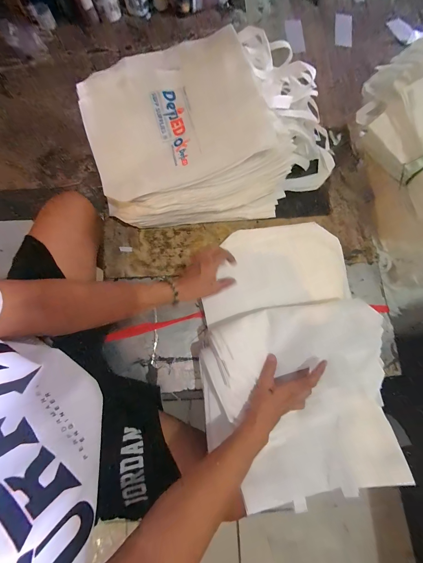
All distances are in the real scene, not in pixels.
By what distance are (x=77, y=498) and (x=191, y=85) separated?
826mm

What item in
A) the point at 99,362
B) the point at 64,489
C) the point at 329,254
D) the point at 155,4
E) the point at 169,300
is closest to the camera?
the point at 64,489

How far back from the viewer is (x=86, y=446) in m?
0.281

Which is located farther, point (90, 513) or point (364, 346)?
point (364, 346)

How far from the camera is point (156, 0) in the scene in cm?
146.3

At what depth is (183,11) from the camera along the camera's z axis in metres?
1.462

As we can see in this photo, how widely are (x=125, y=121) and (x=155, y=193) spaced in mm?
219

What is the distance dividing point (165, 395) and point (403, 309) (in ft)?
3.128

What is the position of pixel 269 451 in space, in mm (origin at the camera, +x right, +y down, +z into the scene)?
(108, 321, 441)

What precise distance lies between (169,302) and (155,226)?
0.319 metres

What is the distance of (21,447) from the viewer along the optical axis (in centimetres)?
23.8

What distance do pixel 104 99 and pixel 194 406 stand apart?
2.589ft

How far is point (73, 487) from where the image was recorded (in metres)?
0.244

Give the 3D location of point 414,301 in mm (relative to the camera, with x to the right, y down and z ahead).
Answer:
(759, 77, 901)

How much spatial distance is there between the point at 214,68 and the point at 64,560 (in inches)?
35.24

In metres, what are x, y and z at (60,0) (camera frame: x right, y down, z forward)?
(-0.815, -1.518, 1.300)

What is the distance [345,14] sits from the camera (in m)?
1.551

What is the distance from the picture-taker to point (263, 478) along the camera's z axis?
0.408 metres

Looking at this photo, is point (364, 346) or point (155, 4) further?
point (155, 4)

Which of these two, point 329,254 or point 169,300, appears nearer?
point 169,300

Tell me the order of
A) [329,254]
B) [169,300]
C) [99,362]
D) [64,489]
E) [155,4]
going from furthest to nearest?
[155,4]
[329,254]
[99,362]
[169,300]
[64,489]

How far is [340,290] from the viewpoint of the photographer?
61.2 centimetres

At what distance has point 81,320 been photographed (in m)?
0.404
